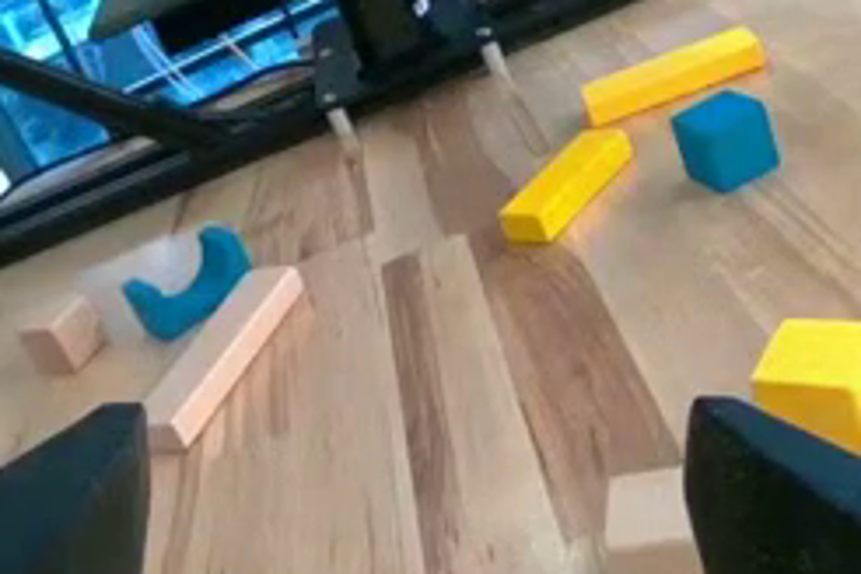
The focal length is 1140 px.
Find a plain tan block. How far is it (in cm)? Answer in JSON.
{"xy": [656, 568], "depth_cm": 29.5}
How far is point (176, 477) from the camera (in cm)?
46.9
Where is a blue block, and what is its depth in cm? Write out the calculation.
Position in the image: (180, 313)
Edge pixels: (141, 317), (243, 248)
Apparent size = √((243 - 141)² + (317 - 248)²) = 123 px
Actual size ≈ 6.4 cm
Depth = focal length × actual size / apparent size = 1140 × 6.4 / 123 = 59.3 cm
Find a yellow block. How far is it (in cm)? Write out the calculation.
Position in the image: (715, 57)
Edge pixels: (589, 106), (757, 44)
Apparent size = √((757 - 589)² + (106 - 44)²) = 179 px
Actual size ≈ 8.8 cm
Depth = focal length × actual size / apparent size = 1140 × 8.8 / 179 = 56.0 cm
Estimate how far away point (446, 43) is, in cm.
74.1
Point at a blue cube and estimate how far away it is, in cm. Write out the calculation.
Position in the image: (726, 138)
Edge pixels: (684, 162), (768, 120)
Apparent size = √((768 - 684)² + (162 - 120)²) = 94 px
Actual size ≈ 3.8 cm
Depth = focal length × actual size / apparent size = 1140 × 3.8 / 94 = 46.1 cm
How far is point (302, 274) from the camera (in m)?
0.59
